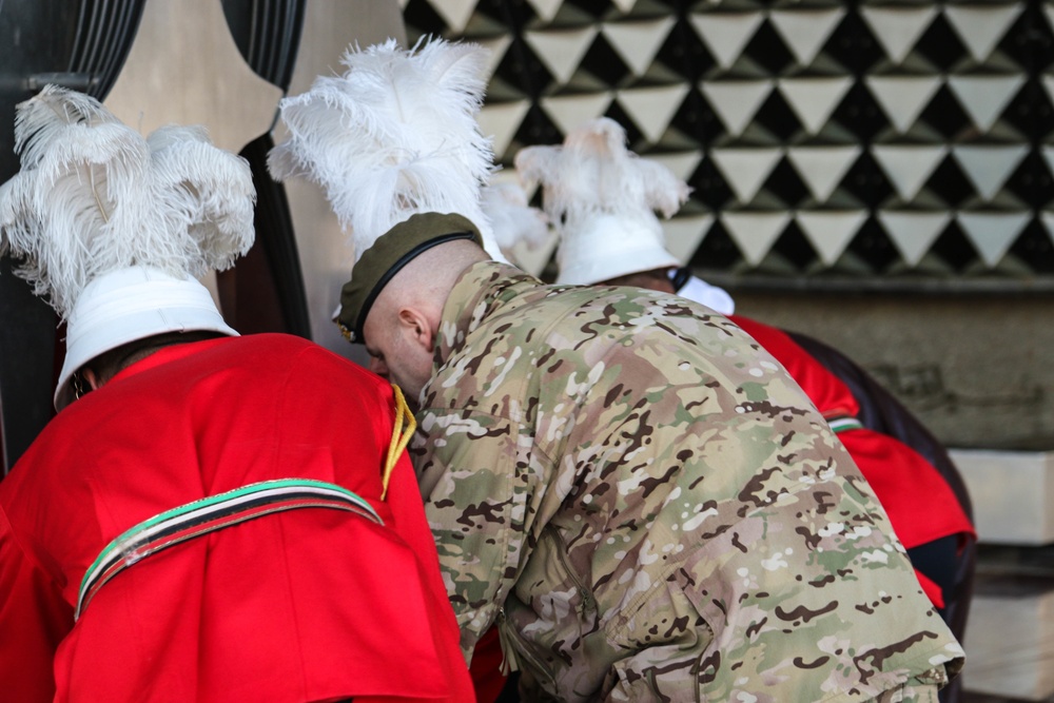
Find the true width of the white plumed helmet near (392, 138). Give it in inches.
11.7 in

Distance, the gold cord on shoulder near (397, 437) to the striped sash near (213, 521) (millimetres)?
321 mm

